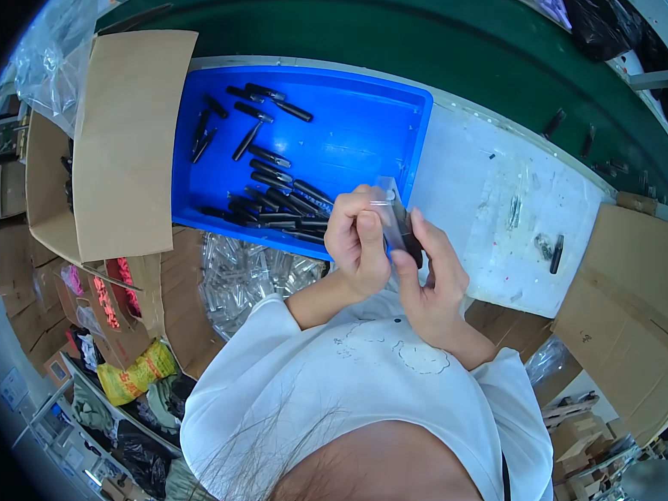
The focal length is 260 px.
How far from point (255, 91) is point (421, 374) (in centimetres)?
60.4

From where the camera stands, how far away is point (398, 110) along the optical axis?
0.475 m

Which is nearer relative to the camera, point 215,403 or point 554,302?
point 215,403

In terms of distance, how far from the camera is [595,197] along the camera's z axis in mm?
439

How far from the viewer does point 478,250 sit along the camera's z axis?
0.545 metres

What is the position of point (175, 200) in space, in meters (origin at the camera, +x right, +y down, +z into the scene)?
(-0.427, -0.132, 0.601)

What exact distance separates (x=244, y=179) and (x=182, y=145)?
0.225 meters

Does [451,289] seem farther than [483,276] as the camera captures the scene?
No

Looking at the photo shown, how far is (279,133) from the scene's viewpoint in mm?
522

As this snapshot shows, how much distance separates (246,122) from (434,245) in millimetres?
515

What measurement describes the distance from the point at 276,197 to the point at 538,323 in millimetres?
1086

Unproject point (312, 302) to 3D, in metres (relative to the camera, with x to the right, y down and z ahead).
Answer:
(-0.026, 0.062, 0.314)

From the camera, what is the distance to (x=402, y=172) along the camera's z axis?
50.7 centimetres

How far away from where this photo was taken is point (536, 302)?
21.84 inches

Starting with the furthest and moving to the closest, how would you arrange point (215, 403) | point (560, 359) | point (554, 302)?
point (560, 359), point (554, 302), point (215, 403)

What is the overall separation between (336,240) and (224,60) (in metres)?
0.634

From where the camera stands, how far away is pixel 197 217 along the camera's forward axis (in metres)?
0.587

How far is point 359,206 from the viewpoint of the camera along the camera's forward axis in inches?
6.91

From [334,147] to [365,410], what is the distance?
0.478 meters

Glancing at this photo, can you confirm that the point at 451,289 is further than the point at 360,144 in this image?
No

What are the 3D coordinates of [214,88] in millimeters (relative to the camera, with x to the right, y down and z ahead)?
(-300, -383, 496)

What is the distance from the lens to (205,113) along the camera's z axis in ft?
1.731

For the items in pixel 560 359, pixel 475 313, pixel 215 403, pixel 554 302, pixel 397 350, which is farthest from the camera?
pixel 475 313
